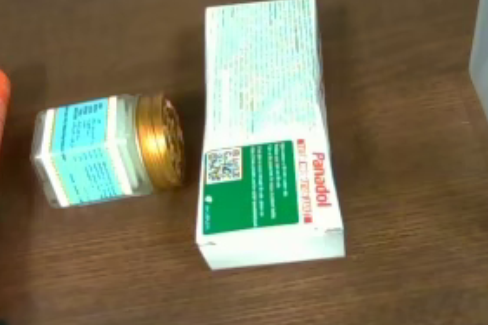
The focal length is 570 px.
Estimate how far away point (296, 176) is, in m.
0.204
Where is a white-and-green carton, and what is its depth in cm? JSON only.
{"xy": [270, 214], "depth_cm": 19.8}
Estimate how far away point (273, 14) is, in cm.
25.2
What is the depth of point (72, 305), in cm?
21.4
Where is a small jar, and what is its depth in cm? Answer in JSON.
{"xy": [108, 139], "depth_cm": 21.2}
